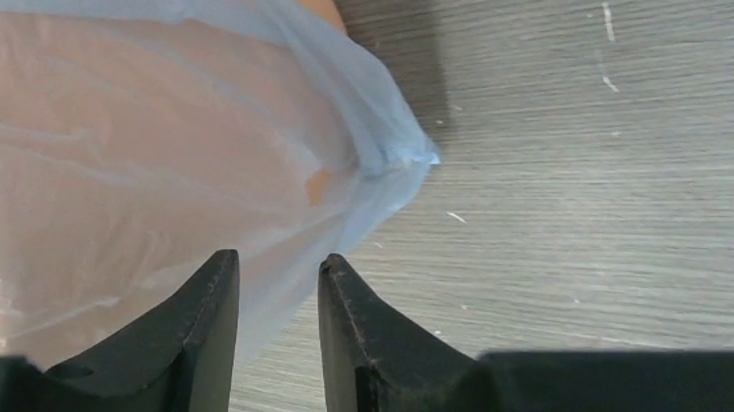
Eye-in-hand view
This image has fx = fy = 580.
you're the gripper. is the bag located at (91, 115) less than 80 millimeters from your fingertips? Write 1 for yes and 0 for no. 1
